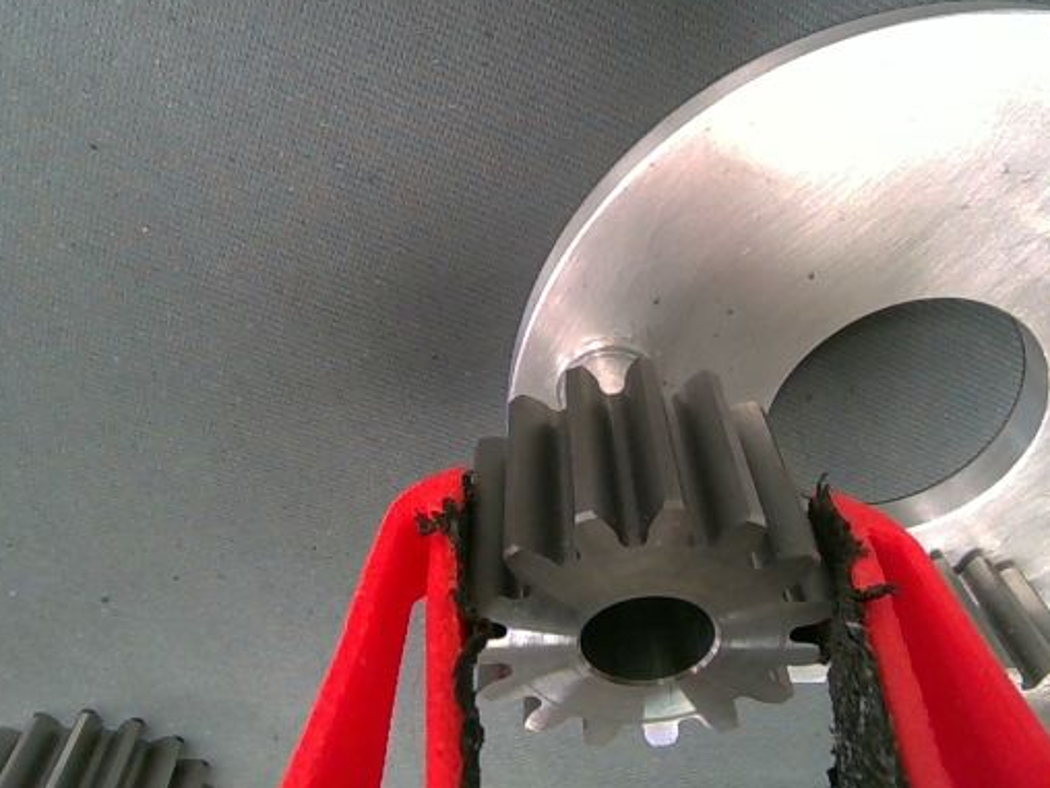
1. How far should the jaws open to grab the gear at (645,573)?
(1) 16 centimeters
(2) 3 centimeters
(3) 6 centimeters
(4) 10 centimeters
2
2. Tell me: the round plate at (889,160) or the gear at (645,573), which is nearer the camera?
(1) the round plate
(2) the gear
2
3. In the actual world, the gear at (645,573) is how far from the round plate at (889,160)?
(1) 4 centimeters
(2) 7 centimeters
2
